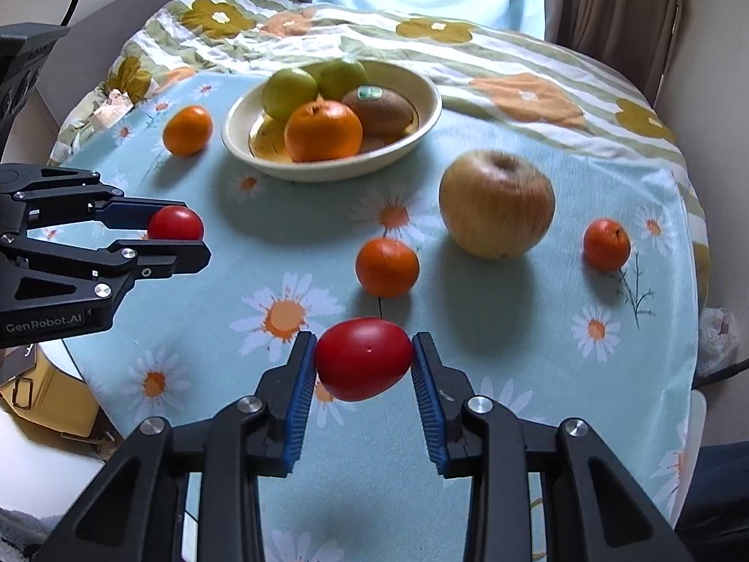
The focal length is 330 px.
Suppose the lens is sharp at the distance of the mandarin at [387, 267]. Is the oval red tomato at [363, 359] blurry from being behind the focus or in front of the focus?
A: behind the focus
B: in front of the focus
B: in front of the focus
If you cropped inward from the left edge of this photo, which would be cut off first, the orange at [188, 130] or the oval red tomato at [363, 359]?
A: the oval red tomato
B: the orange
B: the orange
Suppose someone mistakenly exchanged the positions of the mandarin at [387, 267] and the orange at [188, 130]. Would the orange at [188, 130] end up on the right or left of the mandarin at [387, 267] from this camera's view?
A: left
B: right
B: right
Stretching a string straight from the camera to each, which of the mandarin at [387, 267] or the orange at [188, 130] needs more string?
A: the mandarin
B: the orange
B: the orange
